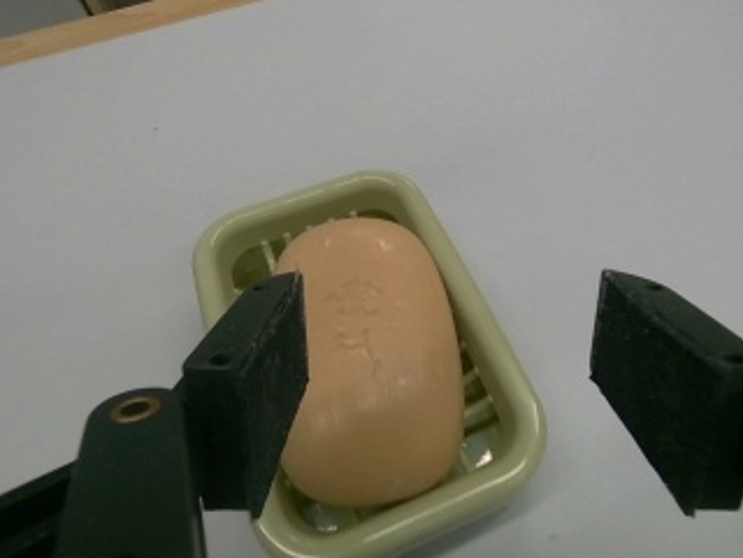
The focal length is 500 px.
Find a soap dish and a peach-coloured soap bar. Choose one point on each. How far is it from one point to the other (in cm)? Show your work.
Soap dish: at (303, 528), depth ≈ 13.0 cm
Peach-coloured soap bar: at (374, 438), depth ≈ 13.3 cm
Offset across the image ≈ 2.9 cm
Depth offset = 13.3 - 13.0 = 0.3 cm
Total distance = √(offset across the image² + depth offset²) = √(2.9² + 0.3²) = 2.9 cm
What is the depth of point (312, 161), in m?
0.235
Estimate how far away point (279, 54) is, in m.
0.279
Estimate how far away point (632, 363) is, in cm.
8.5
